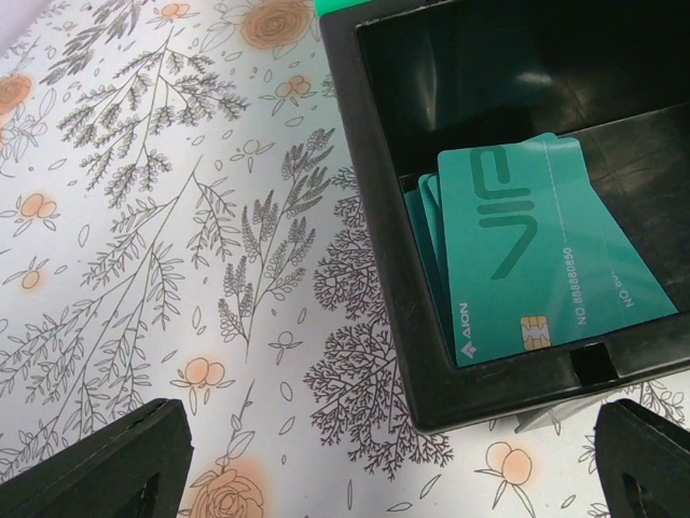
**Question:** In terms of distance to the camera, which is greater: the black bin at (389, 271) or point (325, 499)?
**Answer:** point (325, 499)

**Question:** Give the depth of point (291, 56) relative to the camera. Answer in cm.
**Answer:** ~24.8 cm

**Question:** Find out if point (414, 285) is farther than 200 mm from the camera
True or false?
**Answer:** false

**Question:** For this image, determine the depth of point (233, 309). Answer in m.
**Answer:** ~0.194 m

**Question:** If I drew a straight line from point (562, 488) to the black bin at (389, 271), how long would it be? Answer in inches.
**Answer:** ~4.0 in

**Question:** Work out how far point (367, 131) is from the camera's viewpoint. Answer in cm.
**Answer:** ~11.4 cm

